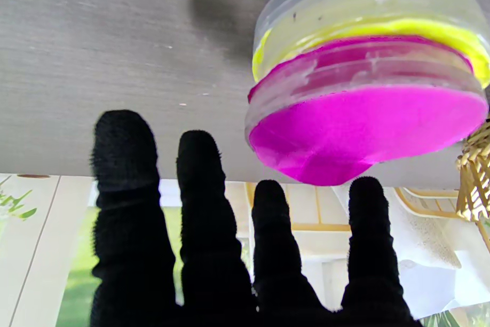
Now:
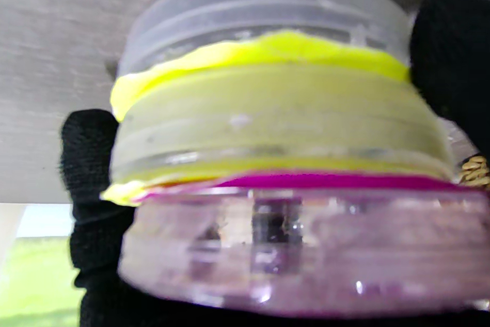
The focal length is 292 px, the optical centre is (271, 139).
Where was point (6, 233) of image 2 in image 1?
[78, 202]
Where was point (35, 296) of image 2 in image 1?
hidden
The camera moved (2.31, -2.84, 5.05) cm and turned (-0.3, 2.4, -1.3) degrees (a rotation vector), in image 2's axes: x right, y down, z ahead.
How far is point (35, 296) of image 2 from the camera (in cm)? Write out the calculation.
Same point in image 1: hidden, so can't triangulate
Depth by eye ≈ 30.0 cm
